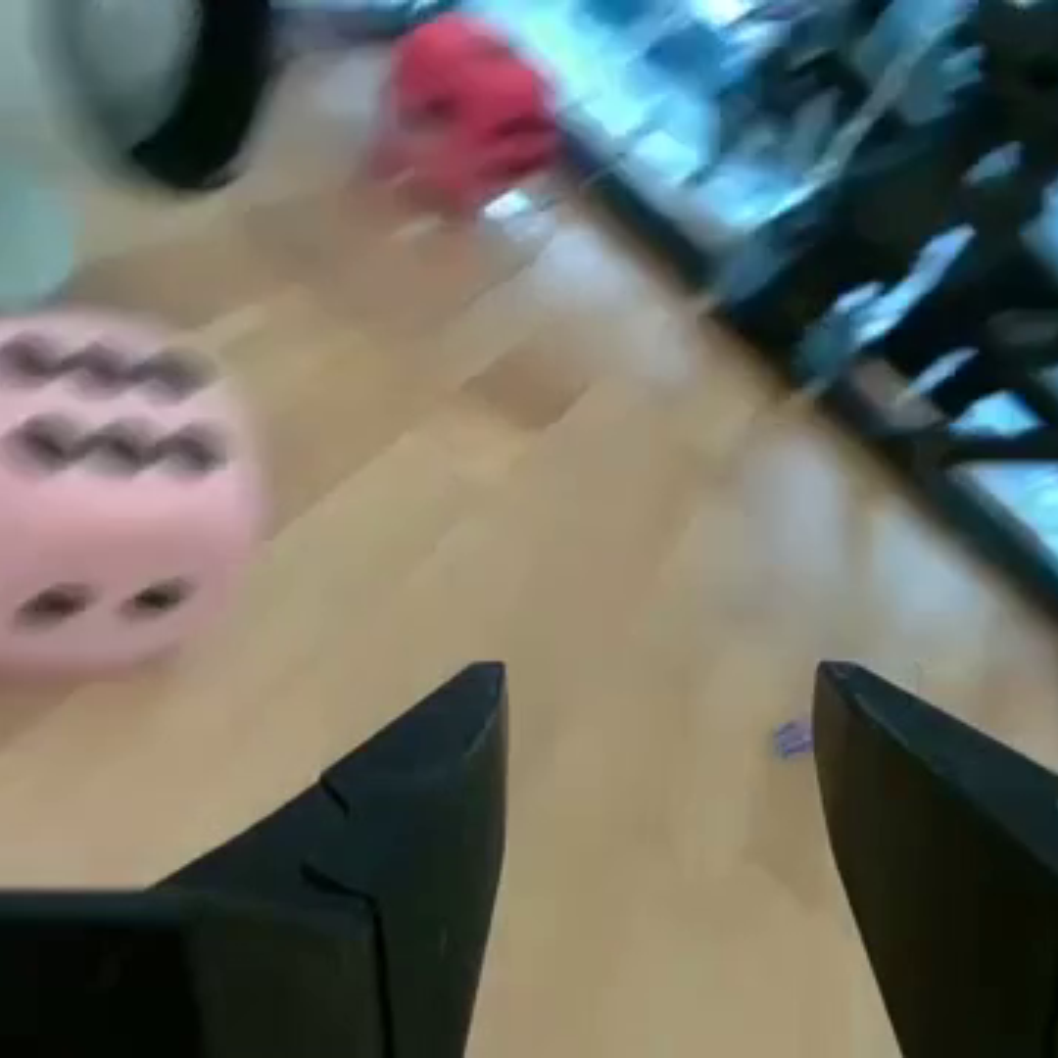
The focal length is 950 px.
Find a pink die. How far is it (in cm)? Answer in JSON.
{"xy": [89, 515], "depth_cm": 26.7}
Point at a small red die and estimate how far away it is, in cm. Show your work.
Location: (468, 142)
Edge pixels: (390, 79), (554, 158)
Size in the image = √((554 − 390)² + (158 − 79)²) = 182 px
True size ≈ 12.7 cm
Distance from the camera = focal length × true size ÷ size in the image = 950 × 12.7 ÷ 182 = 66.3 cm
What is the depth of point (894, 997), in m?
0.086
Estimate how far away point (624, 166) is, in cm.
96.9
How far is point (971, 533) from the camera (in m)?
0.959
